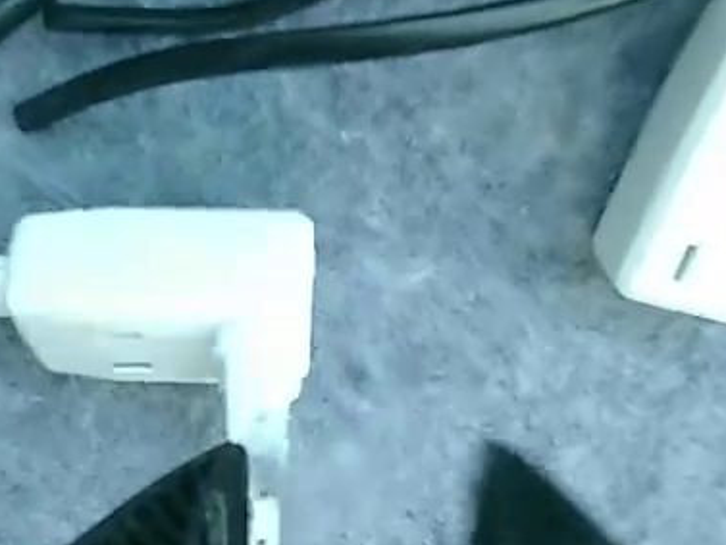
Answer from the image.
Has the point at column 309, row 112 got more than 20 centimeters of space between it and the camera? Yes or no?
=> no
Who's closer to the camera, the point at column 459, row 255 or the point at column 301, row 257?
=> Between the point at column 459, row 255 and the point at column 301, row 257, the one that comes first in depth is the point at column 301, row 257.
Let me know the depth of the point at column 312, row 195.
=> The range from the camera to the point at column 312, row 195 is 15.7 centimeters.
How far away from the viewer does the point at column 4, row 289 sit?
=> The z-distance from the camera to the point at column 4, row 289 is 14.3 centimeters.
What's the straight distance from the point at column 214, row 355 over to the point at column 47, row 6?
=> The point at column 47, row 6 lies at a distance from the point at column 214, row 355 of about 6.3 centimeters.
What's the z-distance of the point at column 214, row 355 from the camera?
=> The camera sees the point at column 214, row 355 at a depth of 14.3 centimeters.
